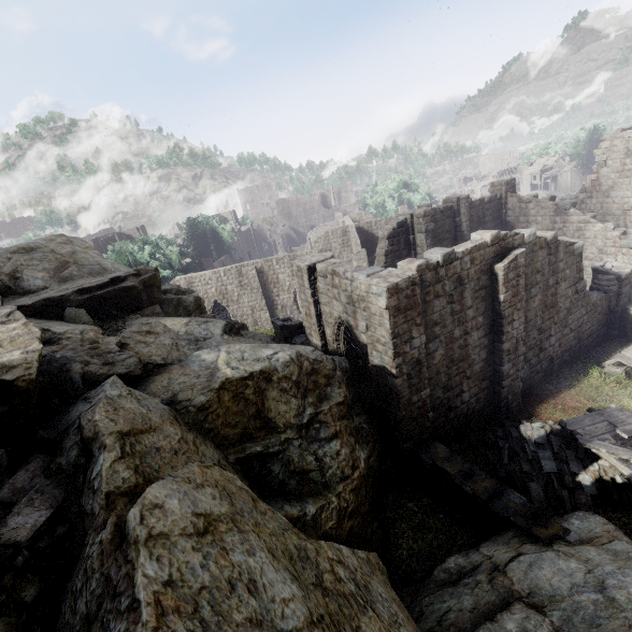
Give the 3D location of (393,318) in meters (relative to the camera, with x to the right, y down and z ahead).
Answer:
(2.26, 0.07, 9.94)

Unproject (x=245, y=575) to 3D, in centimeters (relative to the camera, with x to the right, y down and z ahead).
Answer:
(-71, 264, 349)

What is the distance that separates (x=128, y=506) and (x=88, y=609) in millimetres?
1254

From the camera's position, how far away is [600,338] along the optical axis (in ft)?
58.4

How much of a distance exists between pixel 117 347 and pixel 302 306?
8022 mm

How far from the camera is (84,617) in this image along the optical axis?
2891mm

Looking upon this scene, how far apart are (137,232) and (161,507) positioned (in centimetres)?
6605

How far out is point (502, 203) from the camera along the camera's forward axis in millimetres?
25700

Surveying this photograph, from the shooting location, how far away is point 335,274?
40.1 ft

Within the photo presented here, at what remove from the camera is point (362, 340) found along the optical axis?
39.9 feet

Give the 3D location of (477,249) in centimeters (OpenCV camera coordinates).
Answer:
(545, -223, 1156)

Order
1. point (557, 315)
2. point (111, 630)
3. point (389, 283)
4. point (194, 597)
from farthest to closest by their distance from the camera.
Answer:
point (557, 315), point (389, 283), point (194, 597), point (111, 630)

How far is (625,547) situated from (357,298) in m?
8.84

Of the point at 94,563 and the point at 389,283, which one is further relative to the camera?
the point at 389,283

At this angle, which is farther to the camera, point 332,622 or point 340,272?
point 340,272

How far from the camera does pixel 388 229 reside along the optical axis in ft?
70.7

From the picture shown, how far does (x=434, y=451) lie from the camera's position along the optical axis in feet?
37.5

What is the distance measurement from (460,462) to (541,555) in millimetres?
3135

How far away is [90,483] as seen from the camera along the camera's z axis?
4.32m

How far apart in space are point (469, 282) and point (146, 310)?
1260 centimetres

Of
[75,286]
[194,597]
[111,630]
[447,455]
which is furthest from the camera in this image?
[75,286]

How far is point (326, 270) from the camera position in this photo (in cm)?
1272

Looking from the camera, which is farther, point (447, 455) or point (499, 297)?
point (499, 297)
